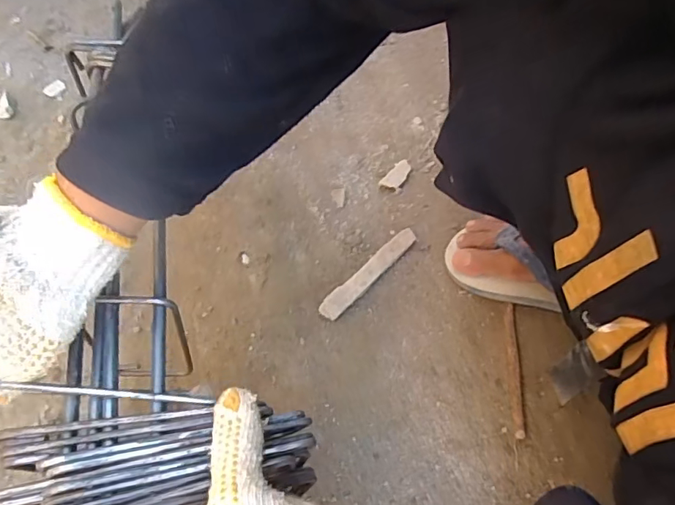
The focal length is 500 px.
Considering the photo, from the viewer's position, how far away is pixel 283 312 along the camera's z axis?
0.54 m

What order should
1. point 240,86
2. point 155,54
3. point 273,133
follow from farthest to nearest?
point 273,133, point 240,86, point 155,54

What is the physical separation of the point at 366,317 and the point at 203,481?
11.36 inches

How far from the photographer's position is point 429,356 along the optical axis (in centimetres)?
51.7

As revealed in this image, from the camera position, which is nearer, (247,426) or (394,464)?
(247,426)

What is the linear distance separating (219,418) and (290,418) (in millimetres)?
53

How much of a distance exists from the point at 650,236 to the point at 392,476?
35.0 cm

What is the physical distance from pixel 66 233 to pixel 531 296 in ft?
1.42

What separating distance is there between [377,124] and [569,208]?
0.44m

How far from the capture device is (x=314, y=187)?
2.010 ft

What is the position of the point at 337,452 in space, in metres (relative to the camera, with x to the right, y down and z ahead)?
(0.001, 0.193, 0.473)

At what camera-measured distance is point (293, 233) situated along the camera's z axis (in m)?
0.59

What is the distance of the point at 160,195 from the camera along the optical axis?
0.882 feet

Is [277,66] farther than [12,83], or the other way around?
[12,83]

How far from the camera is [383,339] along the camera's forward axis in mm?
525

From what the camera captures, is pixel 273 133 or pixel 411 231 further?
pixel 411 231

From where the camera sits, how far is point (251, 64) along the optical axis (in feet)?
0.85

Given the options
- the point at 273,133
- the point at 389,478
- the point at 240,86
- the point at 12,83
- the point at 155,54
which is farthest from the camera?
the point at 12,83

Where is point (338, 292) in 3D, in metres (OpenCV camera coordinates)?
(0.002, 0.043, 0.534)

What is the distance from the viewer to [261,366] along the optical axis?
51.4cm

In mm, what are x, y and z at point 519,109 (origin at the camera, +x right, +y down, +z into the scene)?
(96, -76, 262)

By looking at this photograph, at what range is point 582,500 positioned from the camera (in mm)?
214

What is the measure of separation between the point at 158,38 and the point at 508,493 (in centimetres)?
45.7
